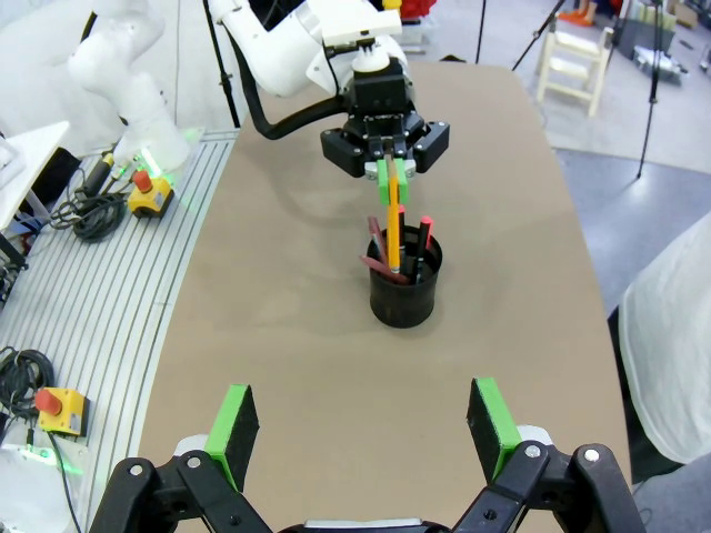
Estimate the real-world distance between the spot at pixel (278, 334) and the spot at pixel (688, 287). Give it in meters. Approx. 0.554 meters
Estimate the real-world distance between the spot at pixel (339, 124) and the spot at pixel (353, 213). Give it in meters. Approx. 0.236 meters
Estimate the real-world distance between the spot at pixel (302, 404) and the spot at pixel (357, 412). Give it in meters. Approx. 0.064 meters
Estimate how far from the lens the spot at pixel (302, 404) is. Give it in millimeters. Approx. 448 millimeters
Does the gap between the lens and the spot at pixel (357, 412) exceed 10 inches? Yes
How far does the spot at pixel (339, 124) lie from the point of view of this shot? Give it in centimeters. Approx. 73.3 centimeters
